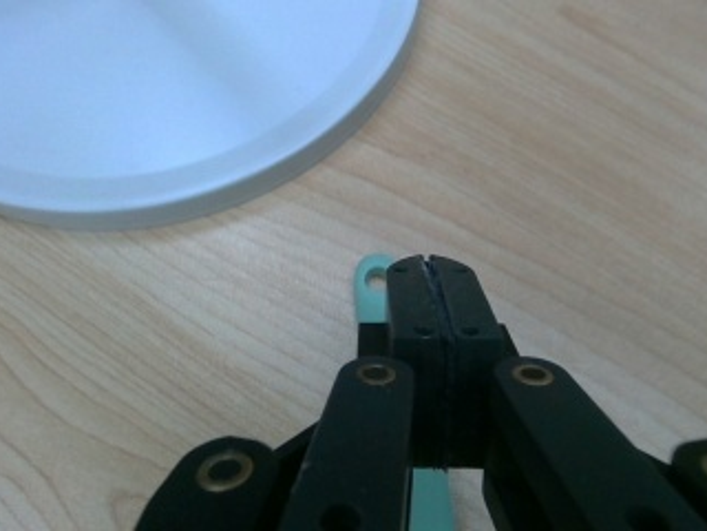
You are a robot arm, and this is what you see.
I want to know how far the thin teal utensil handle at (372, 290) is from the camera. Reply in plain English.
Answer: The thin teal utensil handle at (372, 290) sits about 0.146 meters away.
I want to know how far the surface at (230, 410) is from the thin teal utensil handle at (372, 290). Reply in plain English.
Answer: 0.053 meters
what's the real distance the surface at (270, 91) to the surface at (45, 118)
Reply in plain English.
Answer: It comes to 0.074 meters.
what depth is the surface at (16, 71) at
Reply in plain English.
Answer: Estimated at 0.171 meters.
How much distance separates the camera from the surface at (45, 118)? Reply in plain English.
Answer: 0.164 meters.
